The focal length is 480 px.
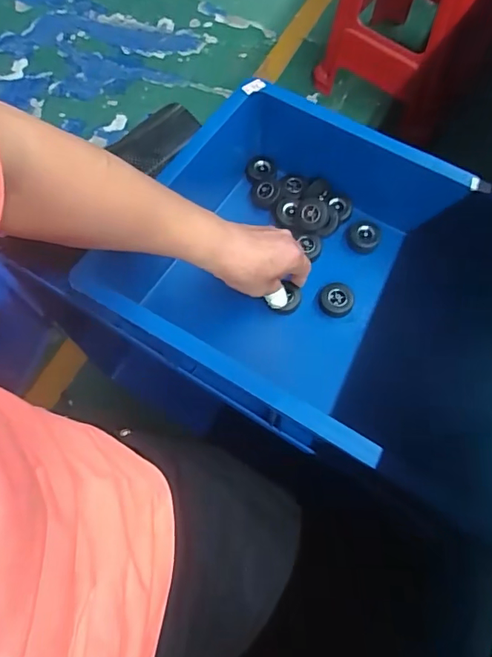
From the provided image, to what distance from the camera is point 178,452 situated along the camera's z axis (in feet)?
1.343

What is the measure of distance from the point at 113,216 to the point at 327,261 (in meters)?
0.286

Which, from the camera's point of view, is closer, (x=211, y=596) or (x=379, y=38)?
(x=211, y=596)

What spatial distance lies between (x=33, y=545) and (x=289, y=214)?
454mm

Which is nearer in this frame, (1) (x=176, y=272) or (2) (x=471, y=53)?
(1) (x=176, y=272)

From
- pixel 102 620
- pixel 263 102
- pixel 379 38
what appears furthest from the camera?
pixel 379 38

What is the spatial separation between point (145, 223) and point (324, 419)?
20.9cm

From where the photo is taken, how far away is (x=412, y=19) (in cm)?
146.7

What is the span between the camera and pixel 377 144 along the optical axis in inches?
20.02

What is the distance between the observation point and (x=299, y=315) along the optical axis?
21.49 inches

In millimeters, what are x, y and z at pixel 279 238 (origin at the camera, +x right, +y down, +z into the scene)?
(33, -88, 466)

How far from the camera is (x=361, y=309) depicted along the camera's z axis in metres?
0.547

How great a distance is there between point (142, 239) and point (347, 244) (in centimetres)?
27.8

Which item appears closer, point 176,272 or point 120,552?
point 120,552

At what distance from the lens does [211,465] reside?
1.365 ft

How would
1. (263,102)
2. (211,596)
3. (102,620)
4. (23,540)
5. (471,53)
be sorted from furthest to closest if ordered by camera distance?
(471,53), (263,102), (211,596), (102,620), (23,540)

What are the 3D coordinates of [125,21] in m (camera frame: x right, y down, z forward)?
(-0.372, -0.951, 1.491)

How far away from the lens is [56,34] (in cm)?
146.3

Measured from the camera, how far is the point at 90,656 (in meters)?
0.282

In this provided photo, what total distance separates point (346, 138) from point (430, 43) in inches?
31.98

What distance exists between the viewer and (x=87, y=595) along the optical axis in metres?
0.291

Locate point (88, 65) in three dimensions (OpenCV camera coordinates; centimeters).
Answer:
(-47.4, -79.6, 146.5)

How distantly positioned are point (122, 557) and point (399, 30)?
5.563 feet
